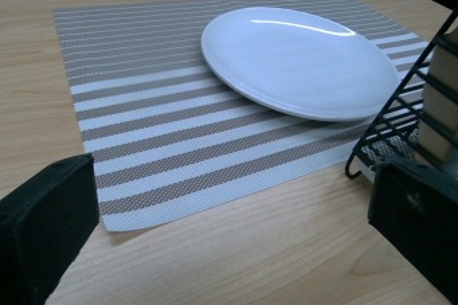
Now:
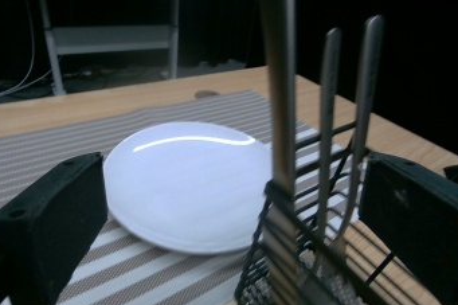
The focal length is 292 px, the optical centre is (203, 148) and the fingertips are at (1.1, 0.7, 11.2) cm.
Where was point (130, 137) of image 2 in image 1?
[224, 15]
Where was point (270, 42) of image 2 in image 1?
out of view
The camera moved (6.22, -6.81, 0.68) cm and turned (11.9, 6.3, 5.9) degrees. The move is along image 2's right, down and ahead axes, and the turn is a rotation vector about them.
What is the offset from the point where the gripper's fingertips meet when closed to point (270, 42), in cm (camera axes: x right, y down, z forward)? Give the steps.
Match in image 1: out of view, so can't triangulate
Depth ≈ 11.6 cm
Right of the camera = (x − centre x) × depth / focal length = (270 − 203) × 11.6 / 292 = 2.7 cm
Down from the camera = (y − centre y) × depth / focal length = (42 − 148) × 11.6 / 292 = -4.2 cm
From the fingertips = (right, down, depth) − fingertips = (2.7, -4.2, 11.6) − (1.1, 0.7, 11.2) = (1.6, -4.9, 0.4) cm
Would closing now pinch that exact spot? no
